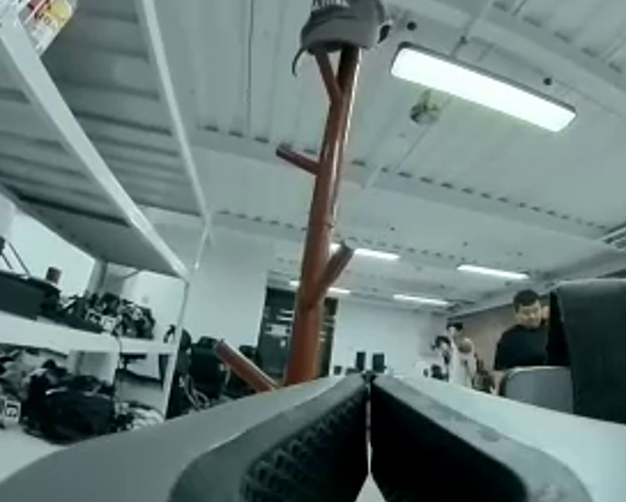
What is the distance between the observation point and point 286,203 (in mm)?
4354

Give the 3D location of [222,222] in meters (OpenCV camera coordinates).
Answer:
(-1.315, -0.401, 5.001)

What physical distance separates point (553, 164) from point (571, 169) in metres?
0.220

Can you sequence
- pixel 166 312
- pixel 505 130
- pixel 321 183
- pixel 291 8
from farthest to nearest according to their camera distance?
pixel 166 312 → pixel 505 130 → pixel 291 8 → pixel 321 183

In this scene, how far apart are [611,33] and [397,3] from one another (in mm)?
1356

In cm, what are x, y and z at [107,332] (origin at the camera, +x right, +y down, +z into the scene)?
(-72.6, 29.6, 116.4)

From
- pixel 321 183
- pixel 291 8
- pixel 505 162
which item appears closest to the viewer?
pixel 321 183

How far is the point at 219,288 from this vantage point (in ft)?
19.480

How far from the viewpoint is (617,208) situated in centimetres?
307.6

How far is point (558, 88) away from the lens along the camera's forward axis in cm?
185.3

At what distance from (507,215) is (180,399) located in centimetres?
356.0

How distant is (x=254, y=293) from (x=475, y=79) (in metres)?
5.039

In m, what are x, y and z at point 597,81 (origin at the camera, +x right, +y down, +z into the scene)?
(1.693, -0.994, 1.515)

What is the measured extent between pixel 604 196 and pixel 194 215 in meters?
3.984

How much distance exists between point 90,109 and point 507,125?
2716 millimetres

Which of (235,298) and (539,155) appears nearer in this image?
(539,155)

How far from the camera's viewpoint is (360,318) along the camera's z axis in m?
5.285

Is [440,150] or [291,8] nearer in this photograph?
[291,8]

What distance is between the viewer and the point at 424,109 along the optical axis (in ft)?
6.176

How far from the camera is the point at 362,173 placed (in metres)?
3.261

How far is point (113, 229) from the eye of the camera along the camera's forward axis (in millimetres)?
1308

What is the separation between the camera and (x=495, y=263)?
5.162m

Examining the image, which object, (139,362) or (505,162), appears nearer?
(505,162)
